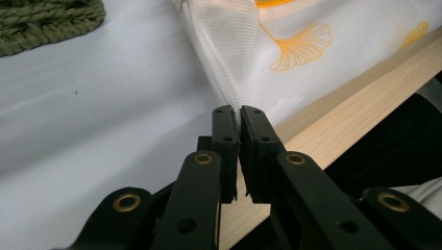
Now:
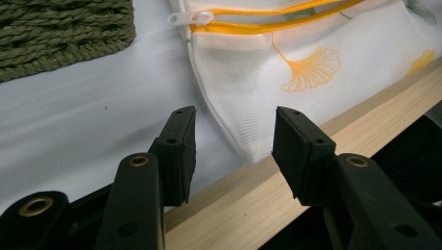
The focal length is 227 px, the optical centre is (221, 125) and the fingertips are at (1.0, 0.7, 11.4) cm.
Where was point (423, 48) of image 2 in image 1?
[418, 19]
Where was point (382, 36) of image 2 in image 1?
[374, 8]
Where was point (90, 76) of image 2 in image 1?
[57, 60]
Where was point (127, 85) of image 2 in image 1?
[98, 69]
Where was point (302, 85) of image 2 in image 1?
[291, 63]
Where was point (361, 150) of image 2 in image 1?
[353, 129]
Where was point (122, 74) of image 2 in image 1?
[92, 57]
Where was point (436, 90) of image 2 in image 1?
[430, 65]
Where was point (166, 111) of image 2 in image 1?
[143, 95]
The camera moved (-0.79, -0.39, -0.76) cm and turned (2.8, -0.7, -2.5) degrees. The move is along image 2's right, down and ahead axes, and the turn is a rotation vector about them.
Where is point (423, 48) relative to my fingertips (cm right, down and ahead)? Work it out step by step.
In image 1: (418, 19)
Lens distortion: small
Corrected for the turn = (418, 19) rotated by (-2.8, 0.7, 2.5) degrees = (423, 40)
Parallax in y = 40 - 48 = -8 px, too small to triangulate
Depth by eye ~ 21.6 cm
Right of the camera ~ 19.5 cm
Down from the camera ~ -7.4 cm
Offset = (right, down, depth) - fingertips = (19.5, -7.4, 21.6) - (1.0, 0.7, 11.4) = (18.5, -8.1, 10.2) cm
If I closed now, would that point be between the fingertips? no
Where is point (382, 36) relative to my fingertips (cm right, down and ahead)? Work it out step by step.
In image 1: (374, 8)
Lens distortion: small
Corrected for the turn = (374, 8) rotated by (-2.8, 0.7, 2.5) degrees = (379, 27)
Parallax in y = 27 - 36 = -9 px, too small to triangulate
Depth by eye ~ 20.7 cm
Right of the camera ~ 14.9 cm
Down from the camera ~ -8.2 cm
Offset = (right, down, depth) - fingertips = (14.9, -8.2, 20.7) - (1.0, 0.7, 11.4) = (13.9, -8.9, 9.3) cm
If I closed now, would that point be between the fingertips? no
